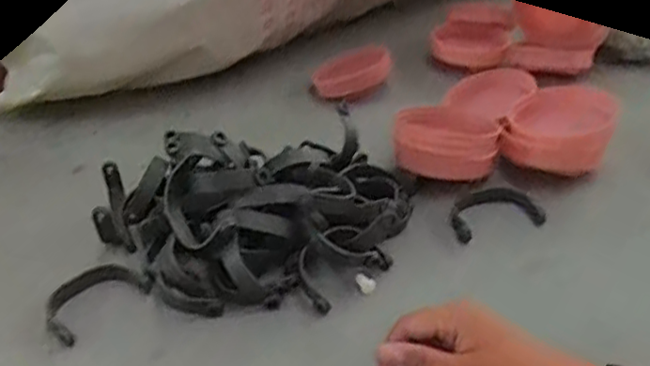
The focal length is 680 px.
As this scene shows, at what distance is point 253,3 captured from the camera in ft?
2.50

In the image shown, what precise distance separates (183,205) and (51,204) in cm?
16.4

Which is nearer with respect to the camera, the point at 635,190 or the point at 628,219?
the point at 635,190

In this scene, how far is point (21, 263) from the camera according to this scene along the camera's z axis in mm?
554

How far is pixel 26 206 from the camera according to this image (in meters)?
0.64

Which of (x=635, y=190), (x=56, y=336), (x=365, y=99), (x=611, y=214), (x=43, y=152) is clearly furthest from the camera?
(x=365, y=99)

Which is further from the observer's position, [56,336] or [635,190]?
[635,190]

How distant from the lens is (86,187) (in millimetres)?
663

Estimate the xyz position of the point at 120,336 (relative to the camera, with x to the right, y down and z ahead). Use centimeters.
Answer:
(-14.9, 11.2, 49.6)

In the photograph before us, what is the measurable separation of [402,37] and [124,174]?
601 millimetres

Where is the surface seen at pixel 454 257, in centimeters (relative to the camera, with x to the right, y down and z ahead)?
(10.5, 6.0, 55.1)

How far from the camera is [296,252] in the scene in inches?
20.54

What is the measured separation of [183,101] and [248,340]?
40.7 centimetres

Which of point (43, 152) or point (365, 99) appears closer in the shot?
point (43, 152)

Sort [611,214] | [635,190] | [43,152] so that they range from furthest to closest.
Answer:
[43,152] > [611,214] > [635,190]

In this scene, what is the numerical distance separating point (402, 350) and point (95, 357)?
0.22 meters

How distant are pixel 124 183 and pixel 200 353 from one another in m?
0.23

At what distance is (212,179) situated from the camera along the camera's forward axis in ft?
1.84

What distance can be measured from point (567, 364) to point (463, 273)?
157mm

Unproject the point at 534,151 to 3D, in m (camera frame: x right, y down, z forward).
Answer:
(0.181, -0.027, 0.587)

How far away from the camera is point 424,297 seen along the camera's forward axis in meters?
0.51

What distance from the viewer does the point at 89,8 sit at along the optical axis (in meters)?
0.71

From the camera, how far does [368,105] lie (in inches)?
33.86
